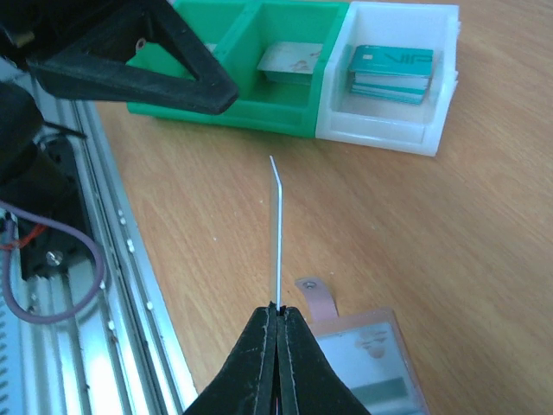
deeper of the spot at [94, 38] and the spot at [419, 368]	The spot at [419, 368].
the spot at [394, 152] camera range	0.37 m.
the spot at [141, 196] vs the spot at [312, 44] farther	The spot at [312, 44].
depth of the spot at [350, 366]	0.25 m.
